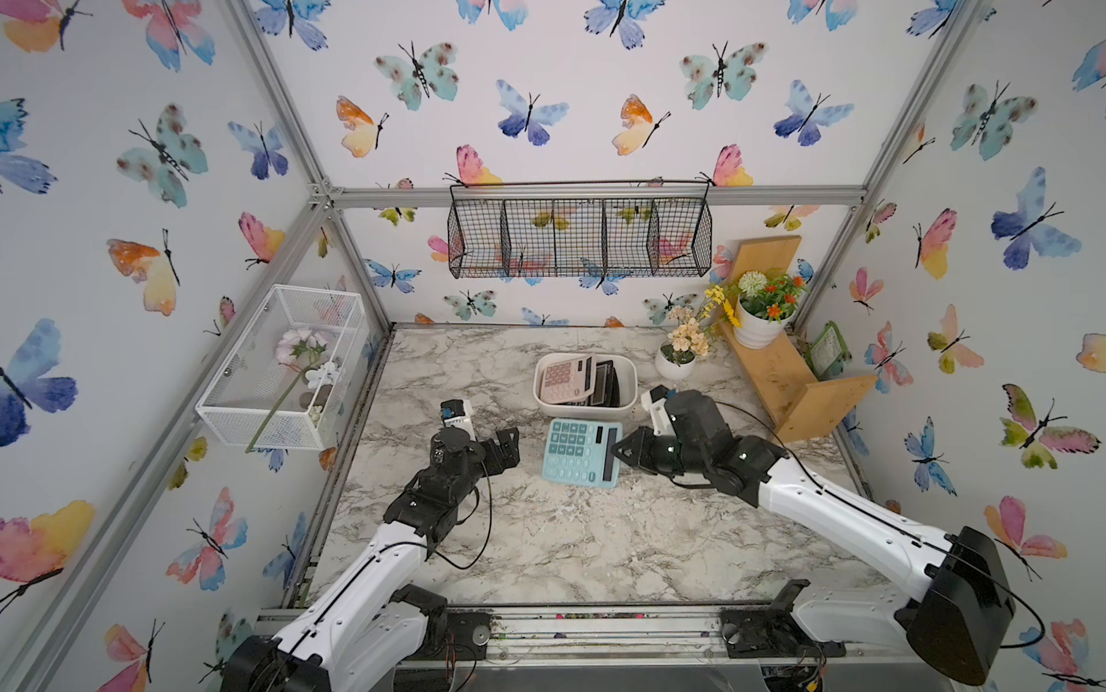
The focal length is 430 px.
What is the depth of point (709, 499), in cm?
91.4
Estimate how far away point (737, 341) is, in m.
1.094
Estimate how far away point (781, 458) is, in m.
0.554
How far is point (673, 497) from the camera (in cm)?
91.8
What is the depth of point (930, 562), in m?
0.420
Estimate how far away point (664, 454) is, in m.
0.670
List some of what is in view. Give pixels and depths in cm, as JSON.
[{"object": "pink calculator", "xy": [569, 379], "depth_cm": 104.2}, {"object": "dark grey calculator", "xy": [606, 389], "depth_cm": 101.3}, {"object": "wooden corner shelf", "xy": [783, 380], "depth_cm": 102.7}, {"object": "white pot orange flowers", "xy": [764, 304], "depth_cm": 100.5}, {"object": "green framed small board", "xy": [829, 348], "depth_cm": 112.9}, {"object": "small white pot cream flowers", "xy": [678, 357], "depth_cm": 109.0}]
